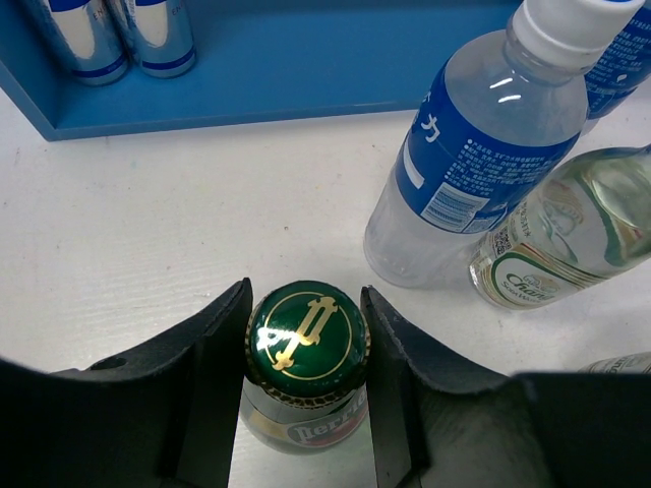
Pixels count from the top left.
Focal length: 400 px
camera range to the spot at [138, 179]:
30.4 cm
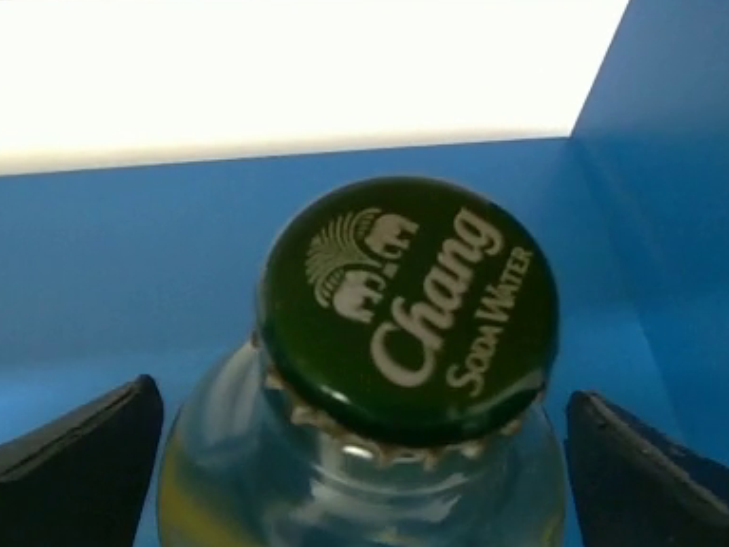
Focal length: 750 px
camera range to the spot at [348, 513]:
10.0 cm
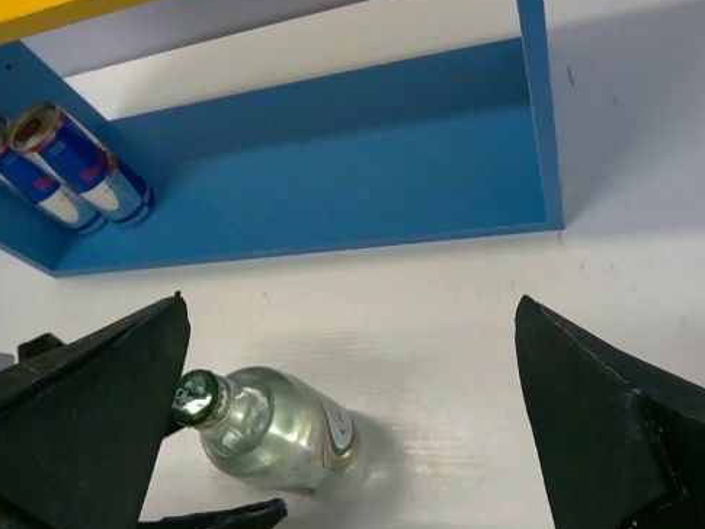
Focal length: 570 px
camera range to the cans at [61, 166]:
49.3 cm
